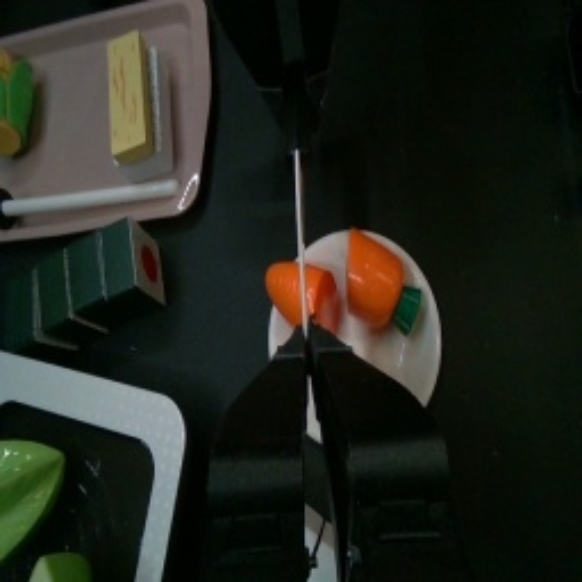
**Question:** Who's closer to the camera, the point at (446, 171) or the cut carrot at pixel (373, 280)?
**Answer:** cut carrot at pixel (373, 280)

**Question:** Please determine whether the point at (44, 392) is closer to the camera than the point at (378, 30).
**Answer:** Yep

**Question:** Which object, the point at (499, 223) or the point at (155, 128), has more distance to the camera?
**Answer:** point at (155, 128)

